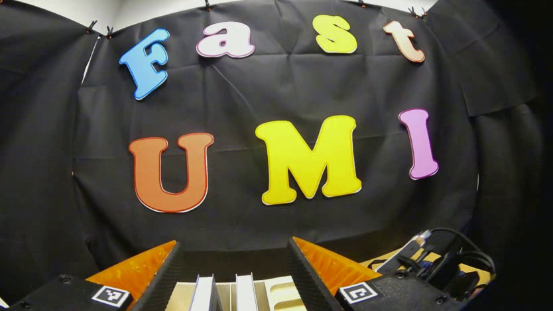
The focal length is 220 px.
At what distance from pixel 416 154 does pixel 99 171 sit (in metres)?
1.11

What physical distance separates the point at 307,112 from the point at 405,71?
1.650 feet

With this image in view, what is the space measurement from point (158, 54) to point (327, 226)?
34.76 inches

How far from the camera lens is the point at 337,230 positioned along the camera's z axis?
1.993ft

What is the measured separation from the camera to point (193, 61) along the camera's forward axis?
62.0 cm

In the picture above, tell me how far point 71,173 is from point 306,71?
0.90m

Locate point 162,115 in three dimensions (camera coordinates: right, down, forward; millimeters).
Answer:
(-359, -148, 592)

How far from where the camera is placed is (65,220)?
1.338 feet

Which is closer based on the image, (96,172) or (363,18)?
(96,172)

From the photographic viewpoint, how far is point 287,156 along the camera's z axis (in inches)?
23.66

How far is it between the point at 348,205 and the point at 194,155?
0.50 metres

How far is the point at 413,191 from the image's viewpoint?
0.66 m

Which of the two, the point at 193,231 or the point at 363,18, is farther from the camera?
the point at 363,18

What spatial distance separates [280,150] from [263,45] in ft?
1.36

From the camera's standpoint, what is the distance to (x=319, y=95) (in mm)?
624

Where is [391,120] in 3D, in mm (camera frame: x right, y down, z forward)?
(402, -130, 645)

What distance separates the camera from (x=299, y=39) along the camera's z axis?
2.097 ft

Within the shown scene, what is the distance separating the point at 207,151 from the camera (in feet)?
1.94

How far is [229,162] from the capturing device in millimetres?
592

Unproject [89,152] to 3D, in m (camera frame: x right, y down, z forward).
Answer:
(-0.630, -0.006, 0.514)

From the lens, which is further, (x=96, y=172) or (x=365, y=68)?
(x=365, y=68)
